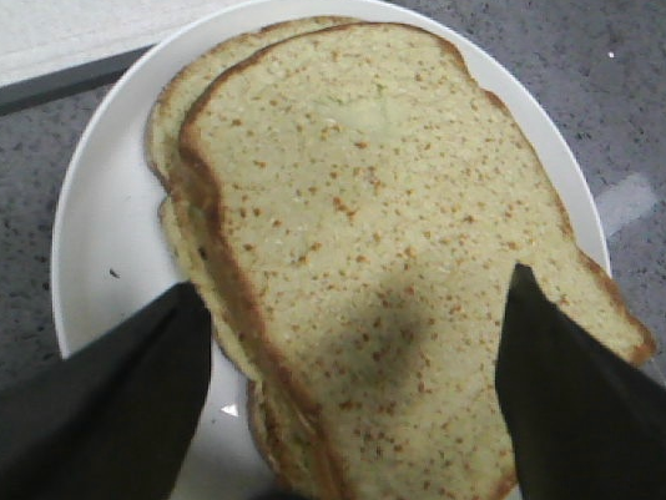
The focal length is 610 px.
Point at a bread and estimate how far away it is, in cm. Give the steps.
Position in the image: (366, 193)
Edges: (248, 58), (513, 482)
Size in the image = √((513 - 248)² + (482 - 58)²) = 500 px
Actual size ≈ 13.7 cm
Depth = focal length · actual size / size in the image = 610 · 13.7 / 500 = 16.7 cm
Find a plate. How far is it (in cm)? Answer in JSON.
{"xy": [111, 258], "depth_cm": 17.1}
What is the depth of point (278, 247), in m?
0.158
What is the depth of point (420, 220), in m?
0.178
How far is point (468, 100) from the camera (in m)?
0.197
